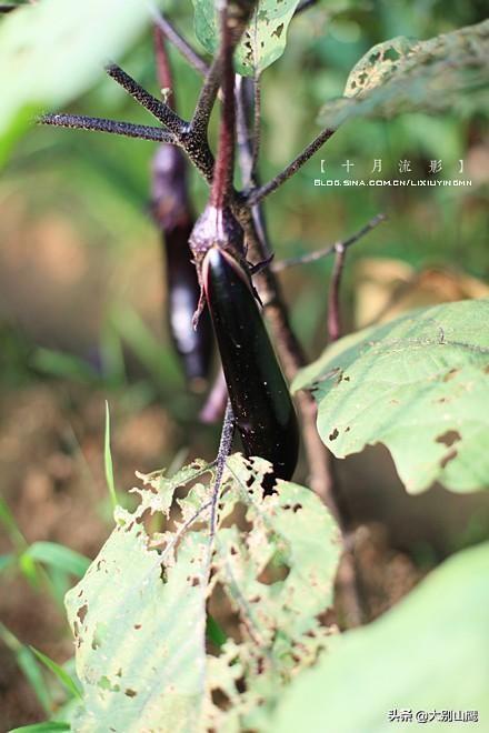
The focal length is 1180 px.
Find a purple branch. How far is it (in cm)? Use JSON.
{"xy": [108, 127], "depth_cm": 67.0}
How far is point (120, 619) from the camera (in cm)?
65.4
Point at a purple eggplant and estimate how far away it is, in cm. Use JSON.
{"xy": [249, 364], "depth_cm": 66.2}
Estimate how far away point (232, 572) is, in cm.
65.0
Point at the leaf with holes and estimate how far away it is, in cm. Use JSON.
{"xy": [178, 592], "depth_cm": 65.2}
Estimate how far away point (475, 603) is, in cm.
46.9
